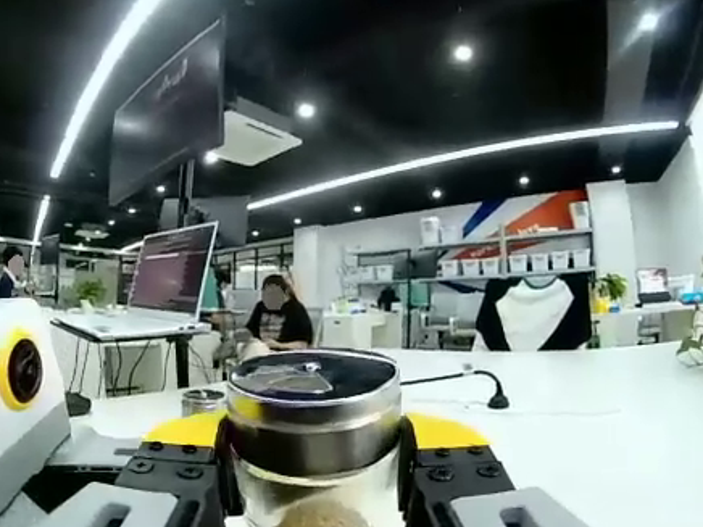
Relative to the camera, is the laptop at (171, 273) nearer than the lid at (313, 402)? (Y/N)
Answer: N
Can you tell if point (245, 261) is more than 10 meters away from the camera? (Y/N)
Answer: N
Is it point (508, 236) or point (571, 252) that's closer to the camera?
Answer: Looks like point (571, 252).
Distance from camera: which is greater, point (387, 123) or point (519, 73)?
Answer: Farther: point (387, 123)
Given 2 meters, is point (542, 287) nearer the camera than that? (Y/N)
Answer: Y
How far does the laptop at (171, 273) sit from the lid at (313, 402) in meters?
Answer: It comes to 0.81 meters.
What depth would a depth sensor at the camera report for point (502, 313) in meters?
Answer: I'd estimate 1.19 meters.
